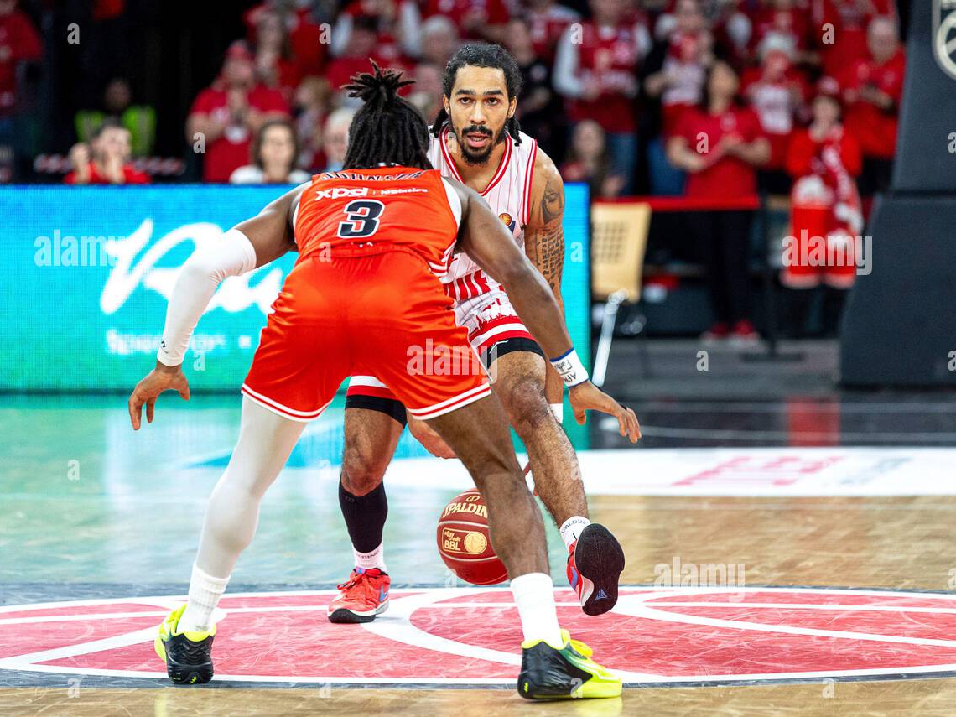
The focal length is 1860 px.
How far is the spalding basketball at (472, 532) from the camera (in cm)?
659.4
